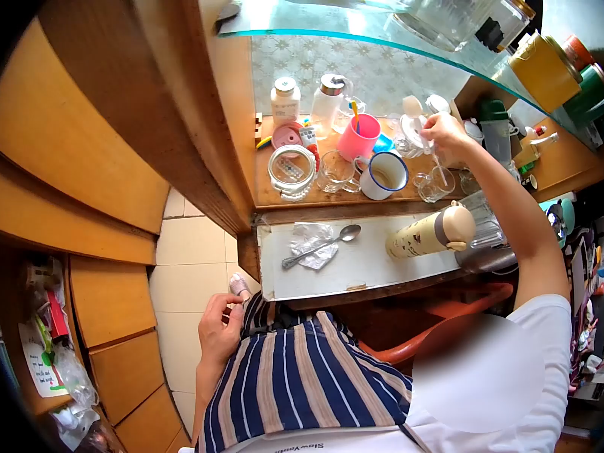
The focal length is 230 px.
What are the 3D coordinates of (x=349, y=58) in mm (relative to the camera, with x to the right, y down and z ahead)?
(83, -320, 349)

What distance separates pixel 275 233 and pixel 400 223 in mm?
278

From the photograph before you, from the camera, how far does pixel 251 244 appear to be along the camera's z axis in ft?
1.540

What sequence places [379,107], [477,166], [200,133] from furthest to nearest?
[379,107] → [477,166] → [200,133]

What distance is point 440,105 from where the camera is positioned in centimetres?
42.1

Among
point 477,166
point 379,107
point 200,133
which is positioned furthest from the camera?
point 379,107

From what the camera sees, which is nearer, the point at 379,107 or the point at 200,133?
the point at 200,133

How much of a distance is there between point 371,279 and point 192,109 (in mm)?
449

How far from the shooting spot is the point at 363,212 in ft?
1.630

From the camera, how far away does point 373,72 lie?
0.382 meters

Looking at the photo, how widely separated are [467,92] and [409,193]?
29.7 cm

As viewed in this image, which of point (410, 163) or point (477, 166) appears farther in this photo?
point (410, 163)

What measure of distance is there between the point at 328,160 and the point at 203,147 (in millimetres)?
361

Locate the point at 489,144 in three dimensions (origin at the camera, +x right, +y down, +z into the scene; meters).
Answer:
(0.478, -0.211, 0.425)

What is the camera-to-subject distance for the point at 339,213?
49.1cm

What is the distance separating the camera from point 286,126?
1.564ft

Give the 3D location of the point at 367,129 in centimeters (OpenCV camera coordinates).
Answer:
(13.2, -19.8, 43.1)

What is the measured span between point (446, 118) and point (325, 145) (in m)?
0.271

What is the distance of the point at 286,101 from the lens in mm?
411

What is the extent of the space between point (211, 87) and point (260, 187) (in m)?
0.346

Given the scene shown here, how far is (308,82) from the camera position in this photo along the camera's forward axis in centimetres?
41.5

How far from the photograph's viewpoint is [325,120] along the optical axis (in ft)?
1.489
